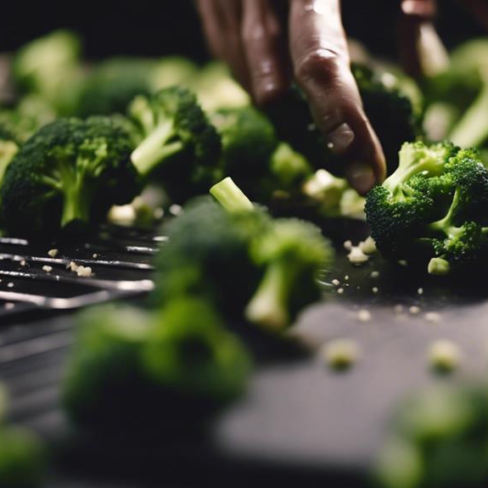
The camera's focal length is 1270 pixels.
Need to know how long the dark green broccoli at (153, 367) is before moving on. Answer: The maximum extent of the dark green broccoli at (153, 367) is roughly 0.056 meters.
